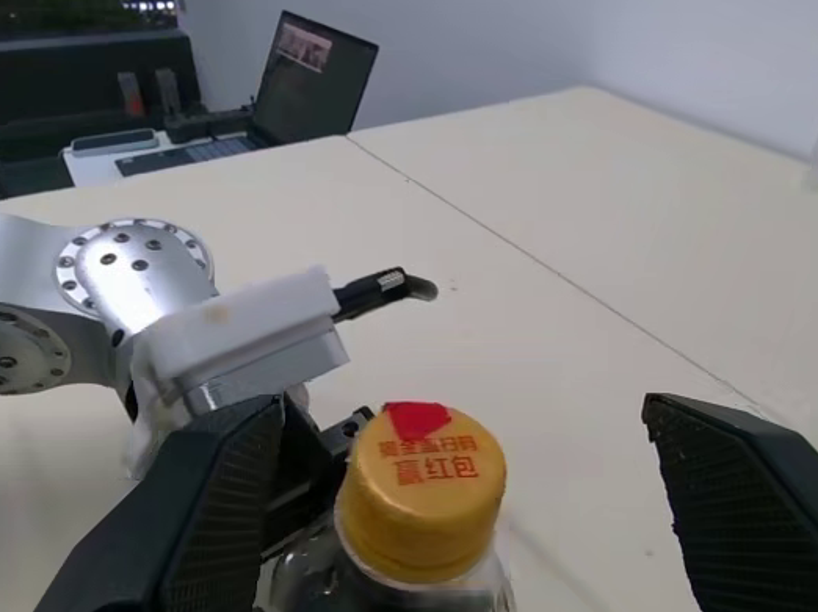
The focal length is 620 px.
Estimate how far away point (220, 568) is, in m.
0.072
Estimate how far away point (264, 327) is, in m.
0.143
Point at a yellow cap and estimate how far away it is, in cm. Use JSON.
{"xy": [420, 495], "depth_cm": 10.7}
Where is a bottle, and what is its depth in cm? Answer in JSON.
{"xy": [394, 606], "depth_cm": 12.5}
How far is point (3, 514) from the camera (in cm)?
28.6
